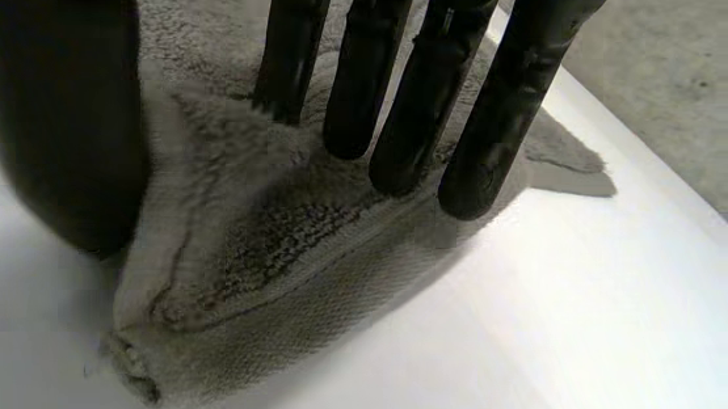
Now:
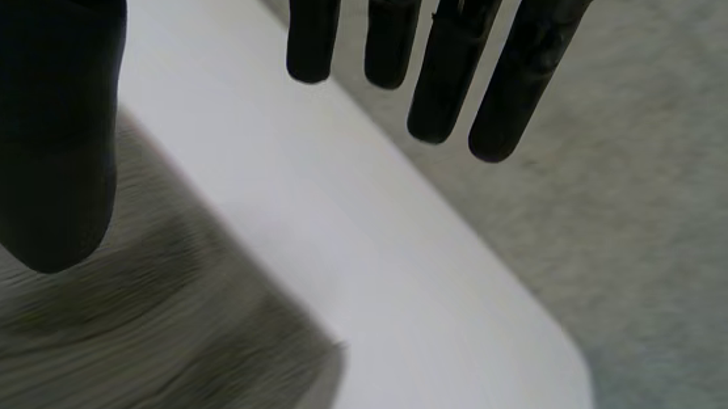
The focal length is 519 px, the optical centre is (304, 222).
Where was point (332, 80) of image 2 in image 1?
[608, 110]
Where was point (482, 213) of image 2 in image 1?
out of view
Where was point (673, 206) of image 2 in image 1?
out of view
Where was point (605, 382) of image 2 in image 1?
out of view
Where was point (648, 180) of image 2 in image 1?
out of view
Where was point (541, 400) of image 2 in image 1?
out of view
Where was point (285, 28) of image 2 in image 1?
hidden
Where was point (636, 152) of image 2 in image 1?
out of view
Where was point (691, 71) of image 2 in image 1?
out of view
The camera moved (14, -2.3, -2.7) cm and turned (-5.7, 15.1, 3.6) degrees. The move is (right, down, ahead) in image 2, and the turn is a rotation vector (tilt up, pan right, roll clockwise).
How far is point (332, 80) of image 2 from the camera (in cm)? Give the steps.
Same point in image 1: (608, 110)
Lens distortion: small
With the camera's turn undone = (608, 110) rotated by (5.7, -15.1, -3.6) degrees = (443, 56)
Disparity in x = 443 − 332 = 111 px
Pixels from centre = 443 − 304 = 139 px
Depth = (focal length × move right − pixels from centre × move ahead) / disparity = (519 × 14 − 139 × (-2.7)) / 111 = (7266 − (-375.3)) / 111 = 7641.3 / 111 = 68.8 cm
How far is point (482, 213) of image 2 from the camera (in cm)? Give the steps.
Same point in image 1: out of view, so can't triangulate
Estimated depth ≈ 66.0 cm
